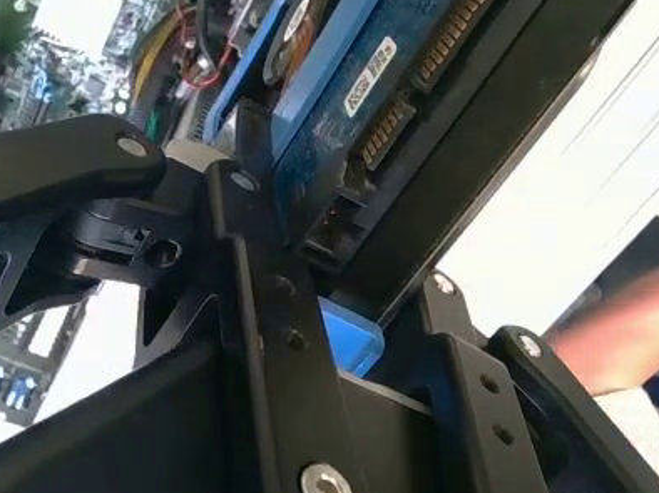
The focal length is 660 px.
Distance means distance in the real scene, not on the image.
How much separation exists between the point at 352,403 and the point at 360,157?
41 mm

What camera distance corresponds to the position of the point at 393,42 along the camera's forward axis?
0.108m

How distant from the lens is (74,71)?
0.422 m

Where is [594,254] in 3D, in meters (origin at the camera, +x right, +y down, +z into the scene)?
(0.221, 0.006, 0.566)

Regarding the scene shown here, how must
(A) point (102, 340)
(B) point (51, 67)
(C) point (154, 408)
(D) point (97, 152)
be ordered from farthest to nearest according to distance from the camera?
(B) point (51, 67), (A) point (102, 340), (D) point (97, 152), (C) point (154, 408)

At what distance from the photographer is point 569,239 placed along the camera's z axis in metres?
0.555

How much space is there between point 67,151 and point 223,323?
3.3 cm

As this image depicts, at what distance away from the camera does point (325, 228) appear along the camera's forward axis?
11.1 centimetres

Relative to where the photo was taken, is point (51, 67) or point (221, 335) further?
point (51, 67)

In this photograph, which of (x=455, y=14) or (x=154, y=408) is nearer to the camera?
(x=154, y=408)

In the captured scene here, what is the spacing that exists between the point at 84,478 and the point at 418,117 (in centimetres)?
6.9

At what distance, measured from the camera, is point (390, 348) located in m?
0.116

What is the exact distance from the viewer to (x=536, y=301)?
0.590m

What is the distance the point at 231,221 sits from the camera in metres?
0.097

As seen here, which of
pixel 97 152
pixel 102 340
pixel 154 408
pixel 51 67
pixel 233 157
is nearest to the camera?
pixel 154 408

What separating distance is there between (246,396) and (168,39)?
1.072 feet

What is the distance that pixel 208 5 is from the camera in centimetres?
34.9

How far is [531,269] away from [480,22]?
499 millimetres

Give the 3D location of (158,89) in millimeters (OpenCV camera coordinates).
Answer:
(-99, -91, 370)

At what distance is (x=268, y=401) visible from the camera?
0.071m

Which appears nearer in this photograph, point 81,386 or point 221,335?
point 221,335

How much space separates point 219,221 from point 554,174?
1.527 ft

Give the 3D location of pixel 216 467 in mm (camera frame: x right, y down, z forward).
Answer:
(-12, 23, 69)
